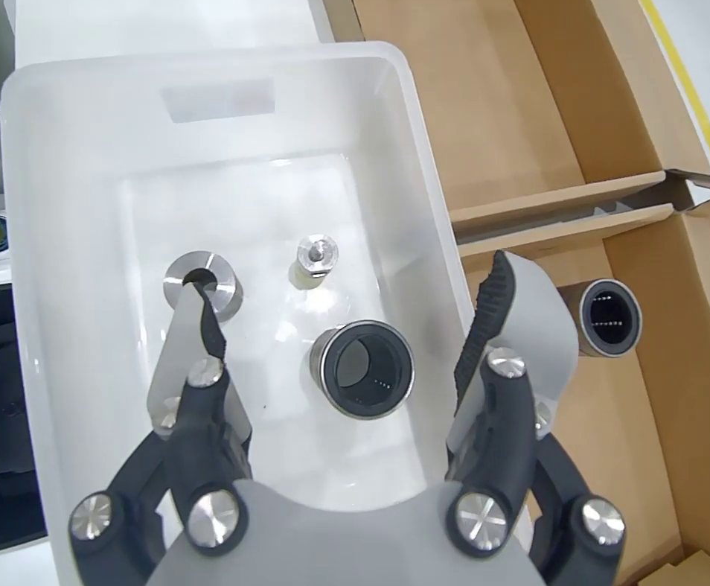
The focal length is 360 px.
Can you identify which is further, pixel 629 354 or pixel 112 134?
pixel 629 354

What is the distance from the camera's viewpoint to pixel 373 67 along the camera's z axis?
0.645ft

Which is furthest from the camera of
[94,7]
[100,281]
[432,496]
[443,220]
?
[94,7]

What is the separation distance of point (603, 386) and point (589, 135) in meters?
0.23

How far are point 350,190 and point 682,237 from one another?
265 millimetres

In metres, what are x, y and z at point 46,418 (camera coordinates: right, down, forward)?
(-0.123, 0.050, 0.141)

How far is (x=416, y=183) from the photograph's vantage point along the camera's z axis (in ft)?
0.63

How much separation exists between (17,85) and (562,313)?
0.777 ft

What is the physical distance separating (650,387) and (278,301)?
1.087 ft

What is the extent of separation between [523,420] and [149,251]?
0.823ft

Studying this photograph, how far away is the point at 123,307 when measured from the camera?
236 mm

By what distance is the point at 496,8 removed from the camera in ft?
1.09

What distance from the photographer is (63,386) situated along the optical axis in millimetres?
160

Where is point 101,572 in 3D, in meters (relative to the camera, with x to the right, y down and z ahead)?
(-0.047, 0.052, 0.065)

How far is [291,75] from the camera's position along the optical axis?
19.2 centimetres

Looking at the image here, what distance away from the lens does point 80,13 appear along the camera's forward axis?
25.5 cm

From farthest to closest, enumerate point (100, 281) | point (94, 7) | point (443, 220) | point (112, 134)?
point (94, 7), point (100, 281), point (112, 134), point (443, 220)

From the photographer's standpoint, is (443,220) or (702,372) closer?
(443,220)

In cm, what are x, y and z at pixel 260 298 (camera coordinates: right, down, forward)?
(-6.8, 0.4, 25.5)

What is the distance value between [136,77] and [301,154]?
0.12 meters

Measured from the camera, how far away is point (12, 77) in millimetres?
148

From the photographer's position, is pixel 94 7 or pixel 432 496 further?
pixel 94 7

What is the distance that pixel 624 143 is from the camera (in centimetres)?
28.0
